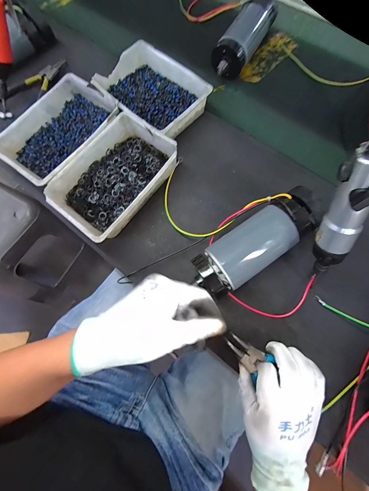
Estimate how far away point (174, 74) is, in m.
0.432
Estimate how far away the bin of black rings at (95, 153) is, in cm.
40.2
